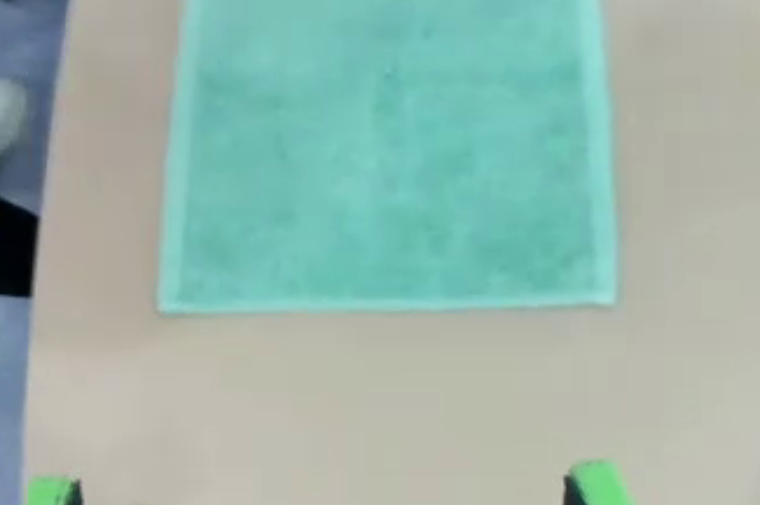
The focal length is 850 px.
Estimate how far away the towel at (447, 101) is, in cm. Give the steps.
Real size ≈ 33.9 cm
Opposite edges: (174, 108), (608, 97)
Size in the image = √((608 - 174)² + (108 - 97)²) = 434 px
Depth = focal length × real size / size in the image = 850 × 33.9 / 434 = 66.4 cm
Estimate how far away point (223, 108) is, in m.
0.656
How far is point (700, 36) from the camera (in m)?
0.611
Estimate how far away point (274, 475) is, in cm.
59.3
